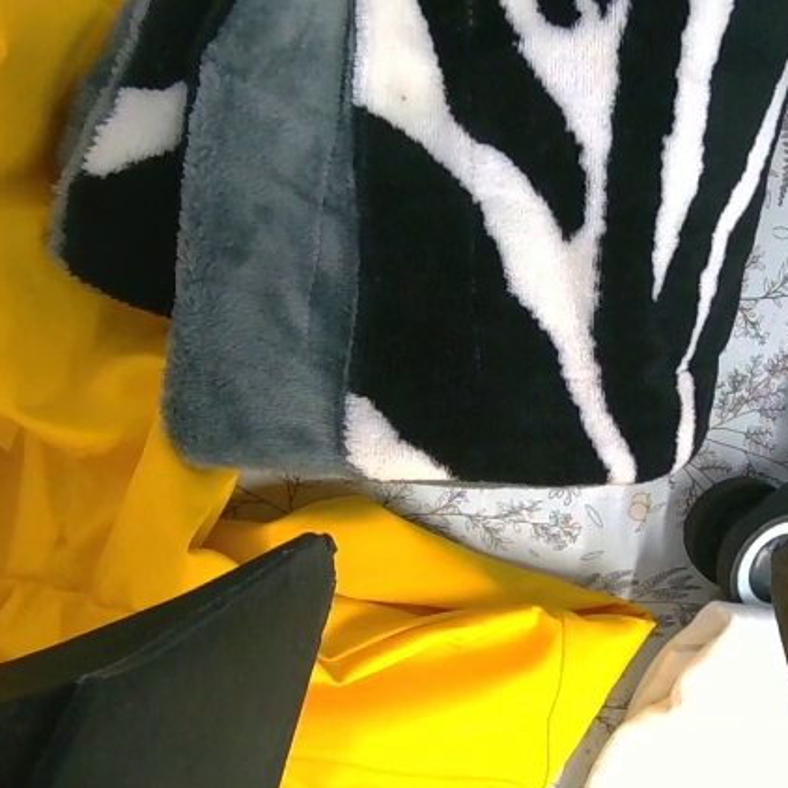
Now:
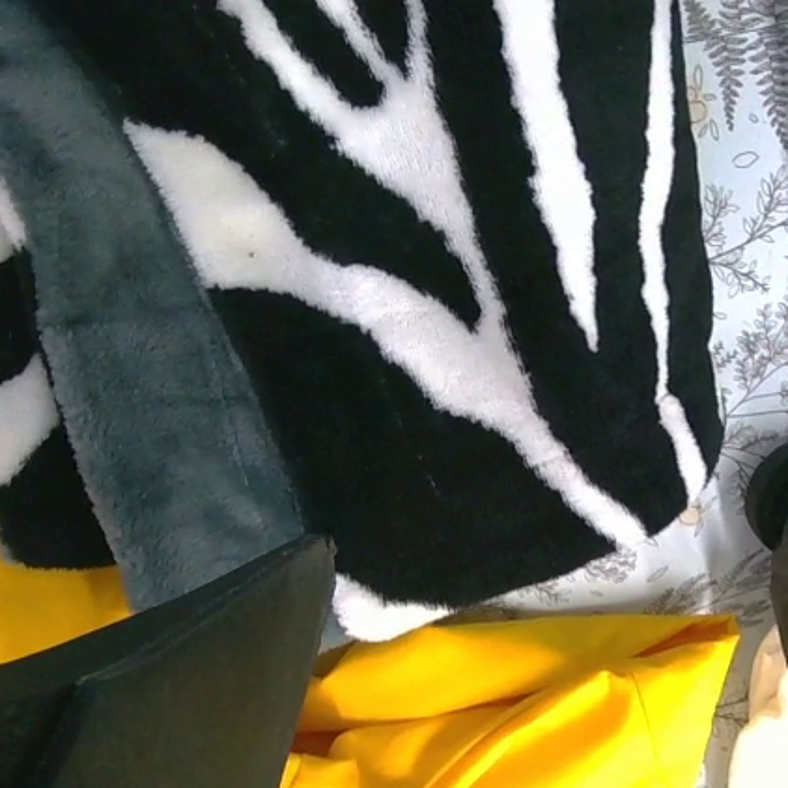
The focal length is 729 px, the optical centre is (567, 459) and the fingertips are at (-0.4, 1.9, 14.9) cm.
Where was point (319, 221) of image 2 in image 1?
[470, 100]
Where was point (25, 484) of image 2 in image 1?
[116, 186]
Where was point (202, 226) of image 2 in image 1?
[377, 53]
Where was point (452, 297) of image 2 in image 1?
[560, 206]
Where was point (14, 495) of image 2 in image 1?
[101, 190]
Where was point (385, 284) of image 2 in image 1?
[508, 171]
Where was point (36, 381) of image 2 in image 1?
[172, 103]
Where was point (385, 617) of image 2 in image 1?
[393, 453]
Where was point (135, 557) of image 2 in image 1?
[196, 294]
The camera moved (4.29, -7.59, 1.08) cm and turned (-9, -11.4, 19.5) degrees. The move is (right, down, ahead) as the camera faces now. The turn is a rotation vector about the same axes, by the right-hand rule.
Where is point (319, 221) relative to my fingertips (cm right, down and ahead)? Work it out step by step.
In image 1: (470, 100)
Lens distortion: small
Without the rotation = (470, 100) rotated by (9, 11.4, -19.5) degrees = (469, -9)
Parallax in y = -9 - 221 = -230 px
Pixels from centre = -9 - 459 = -468 px
Depth = (focal length · move down - pixels from centre · move ahead) / parallax = (729 · (-7.59) - (-468) · 1.08) / (-230) = (-5533.11 - (-505.44)) / (-230) = -5027.67 / (-230) = 21.9 cm
Right of the camera = (x - centre x) · depth / focal length = (319 - 567) · 21.9 / 729 = -7.5 cm
Down from the camera = (y - centre y) · depth / focal length = (221 - 459) · 21.9 / 729 = -7.1 cm
From the fingertips = (right, down, depth) - fingertips = (-7.5, -7.1, 21.9) - (-0.4, 1.9, 14.9) = (-7.1, -9.0, 7.0) cm
Between the fingers? no
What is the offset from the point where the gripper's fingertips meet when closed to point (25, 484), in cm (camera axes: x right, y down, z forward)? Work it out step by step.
In image 1: (116, 186)
Lens distortion: small
Without the rotation = (116, 186) rotated by (9, 11.4, -19.5) degrees = (200, 225)
Parallax in y = 225 - 484 = -259 px
Pixels from centre = 225 - 459 = -234 px
Depth = (focal length · move down - pixels from centre · move ahead) / parallax = (729 · (-7.59) - (-234) · 1.08) / (-259) = (-5533.11 - (-252.72)) / (-259) = -5280.39 / (-259) = 20.4 cm
Right of the camera ≈ -15.4 cm
Down from the camera ≈ 0.7 cm
From the fingertips = (right, down, depth) - fingertips = (-15.4, 0.7, 20.4) - (-0.4, 1.9, 14.9) = (-15.0, -1.2, 5.5) cm
Between the fingers? no
